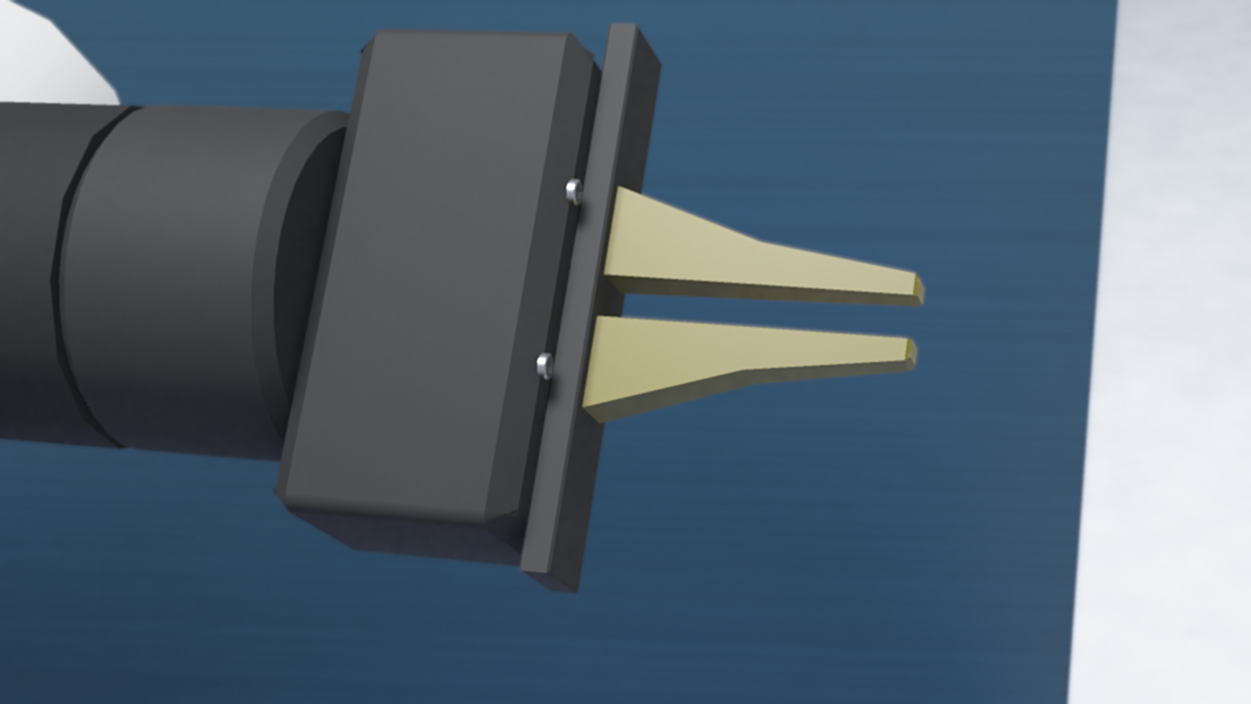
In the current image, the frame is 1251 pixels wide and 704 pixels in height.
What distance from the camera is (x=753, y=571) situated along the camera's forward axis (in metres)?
0.792

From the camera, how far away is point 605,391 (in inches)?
16.45

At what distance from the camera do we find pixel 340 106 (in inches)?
28.37

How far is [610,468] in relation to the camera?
778 mm

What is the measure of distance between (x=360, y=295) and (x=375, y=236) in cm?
1.2

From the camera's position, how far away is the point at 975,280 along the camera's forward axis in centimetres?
72.5

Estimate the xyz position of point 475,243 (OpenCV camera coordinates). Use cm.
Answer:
(-2.8, -2.0, 42.0)

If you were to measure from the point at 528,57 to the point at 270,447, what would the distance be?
8.9 centimetres

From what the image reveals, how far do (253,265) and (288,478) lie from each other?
3.9cm

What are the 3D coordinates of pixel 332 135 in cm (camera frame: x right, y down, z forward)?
(-5.6, -4.1, 43.5)

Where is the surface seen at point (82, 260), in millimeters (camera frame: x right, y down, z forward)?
(-101, -17, 425)

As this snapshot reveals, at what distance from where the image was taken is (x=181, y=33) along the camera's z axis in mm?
715

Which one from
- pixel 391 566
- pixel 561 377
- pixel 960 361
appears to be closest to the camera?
pixel 561 377

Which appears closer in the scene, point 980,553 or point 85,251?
point 85,251

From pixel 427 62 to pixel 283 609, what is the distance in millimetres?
426

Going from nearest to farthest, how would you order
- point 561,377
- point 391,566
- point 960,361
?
point 561,377
point 960,361
point 391,566

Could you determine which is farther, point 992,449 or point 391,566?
point 391,566

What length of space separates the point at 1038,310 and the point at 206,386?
0.371 m

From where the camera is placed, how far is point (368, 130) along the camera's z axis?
434mm

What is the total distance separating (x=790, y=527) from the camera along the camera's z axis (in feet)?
2.562

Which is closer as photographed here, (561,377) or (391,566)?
(561,377)

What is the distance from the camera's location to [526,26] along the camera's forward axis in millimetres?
700

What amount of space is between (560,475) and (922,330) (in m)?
0.344
